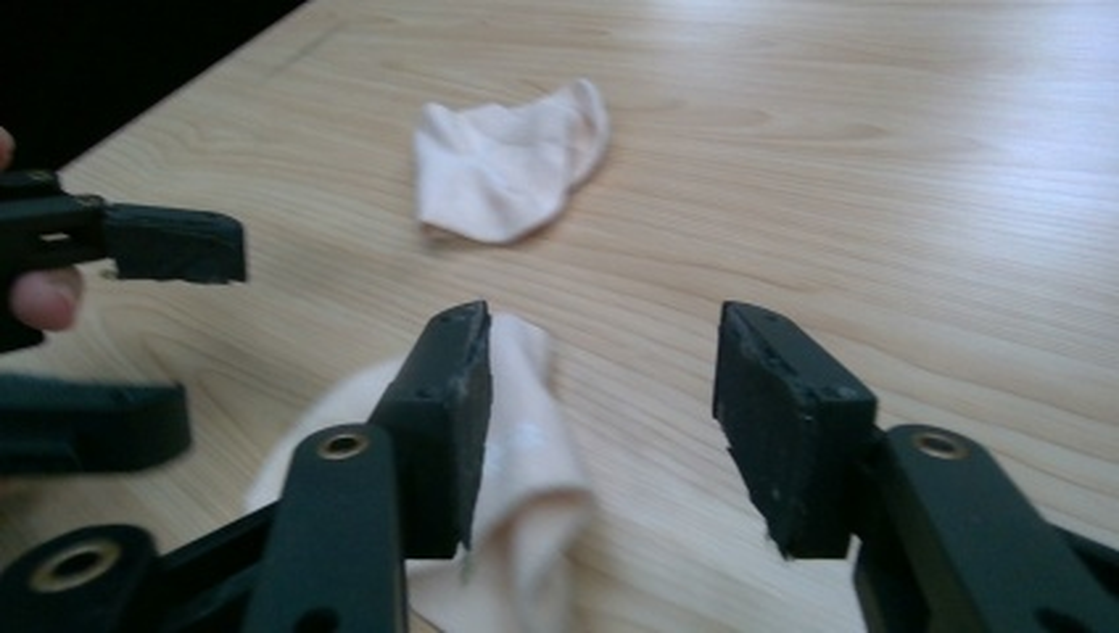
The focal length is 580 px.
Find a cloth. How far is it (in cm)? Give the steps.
Location: (502, 156)
Opposite edges: (417, 181), (602, 151)
Size in pixels = √((602 - 417)² + (181 - 151)²) = 187 px
Actual size ≈ 8.5 cm
Distance from the camera = focal length × actual size / size in pixels = 580 × 8.5 / 187 = 26.4 cm
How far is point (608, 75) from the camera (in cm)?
31.5
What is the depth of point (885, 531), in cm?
6.7
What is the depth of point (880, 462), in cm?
6.8
